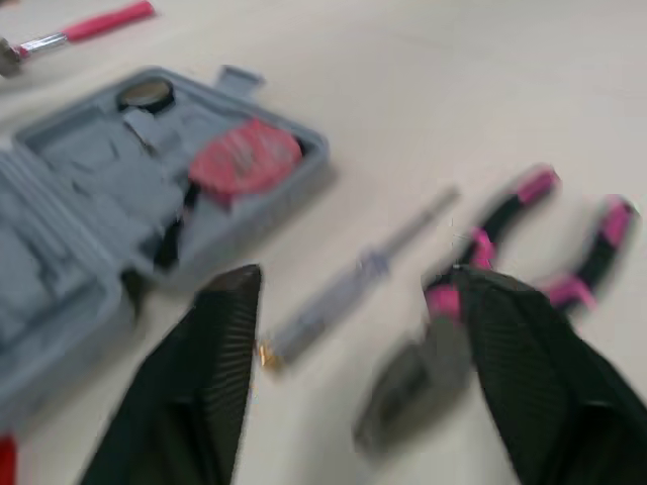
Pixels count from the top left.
3D distance between the point at x=290, y=191 and the point at x=475, y=247 - 9.0 cm
larger camera distance the point at x=475, y=247 or the point at x=420, y=466 - the point at x=475, y=247
Distance (the point at x=420, y=466, the point at x=36, y=349) - 14.6 cm
distance camera to the point at x=36, y=349 - 15.1 cm
